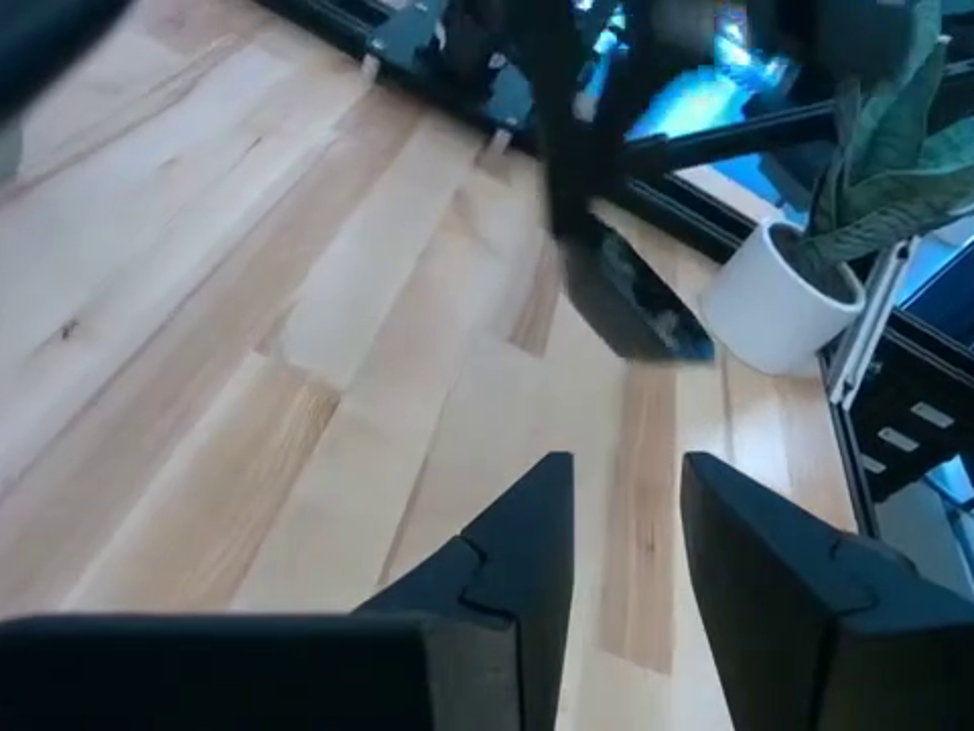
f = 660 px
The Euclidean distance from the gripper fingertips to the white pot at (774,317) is 378 mm.
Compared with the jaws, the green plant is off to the right.
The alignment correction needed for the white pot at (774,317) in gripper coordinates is 129 mm right and 65 mm down.
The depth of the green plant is 391 mm.
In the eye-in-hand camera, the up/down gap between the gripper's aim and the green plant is 29 mm up.
